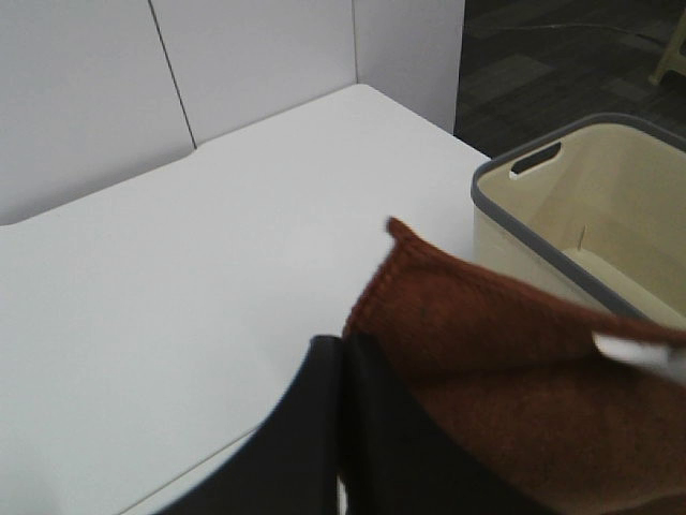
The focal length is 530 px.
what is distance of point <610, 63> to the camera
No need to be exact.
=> Roughly 2.7 meters from the viewpoint.
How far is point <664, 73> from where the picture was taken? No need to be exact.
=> Approximately 2.5 meters.
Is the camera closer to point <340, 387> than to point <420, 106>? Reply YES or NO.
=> YES
